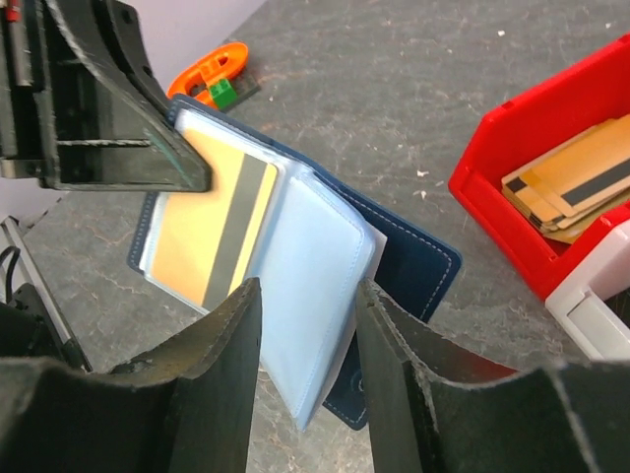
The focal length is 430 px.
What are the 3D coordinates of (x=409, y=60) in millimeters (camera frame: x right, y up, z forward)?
(112, 207, 501)

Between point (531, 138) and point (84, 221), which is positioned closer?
point (531, 138)

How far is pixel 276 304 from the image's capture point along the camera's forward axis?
18.7 centimetres

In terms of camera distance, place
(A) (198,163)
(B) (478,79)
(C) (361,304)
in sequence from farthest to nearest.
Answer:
(B) (478,79), (A) (198,163), (C) (361,304)

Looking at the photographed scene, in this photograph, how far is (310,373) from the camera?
170 mm

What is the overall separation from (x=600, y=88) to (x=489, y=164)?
9.3 cm

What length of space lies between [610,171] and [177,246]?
0.300 meters

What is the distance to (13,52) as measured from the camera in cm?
20.3

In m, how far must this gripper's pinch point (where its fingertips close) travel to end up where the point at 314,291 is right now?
0.015

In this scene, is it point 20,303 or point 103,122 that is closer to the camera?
point 103,122

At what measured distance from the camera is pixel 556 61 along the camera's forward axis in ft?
1.341

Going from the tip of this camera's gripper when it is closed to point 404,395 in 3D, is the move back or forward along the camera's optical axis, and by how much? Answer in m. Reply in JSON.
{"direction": "back", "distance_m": 0.080}

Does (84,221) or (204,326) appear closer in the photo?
(204,326)

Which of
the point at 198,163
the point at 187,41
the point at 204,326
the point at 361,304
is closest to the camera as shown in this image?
the point at 204,326

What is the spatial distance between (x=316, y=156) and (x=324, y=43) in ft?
0.725

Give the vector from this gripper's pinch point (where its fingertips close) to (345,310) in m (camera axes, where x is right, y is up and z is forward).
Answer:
(0.013, -0.009, 0.003)

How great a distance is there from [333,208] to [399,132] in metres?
0.316

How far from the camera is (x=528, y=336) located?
287 mm

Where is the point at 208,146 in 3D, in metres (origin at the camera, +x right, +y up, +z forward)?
(-0.051, 0.043, 0.201)

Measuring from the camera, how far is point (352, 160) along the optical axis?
447 mm

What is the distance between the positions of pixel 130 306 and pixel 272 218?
33.7cm

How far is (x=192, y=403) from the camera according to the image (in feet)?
0.202

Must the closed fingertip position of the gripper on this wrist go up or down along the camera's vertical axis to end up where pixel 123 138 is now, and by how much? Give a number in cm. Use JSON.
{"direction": "up", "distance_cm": 6.6}

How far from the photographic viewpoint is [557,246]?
30.0cm

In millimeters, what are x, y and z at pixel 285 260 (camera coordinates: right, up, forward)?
(-12, -10, 181)

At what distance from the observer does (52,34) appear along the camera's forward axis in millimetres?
202

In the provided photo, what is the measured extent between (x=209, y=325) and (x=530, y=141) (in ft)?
1.009
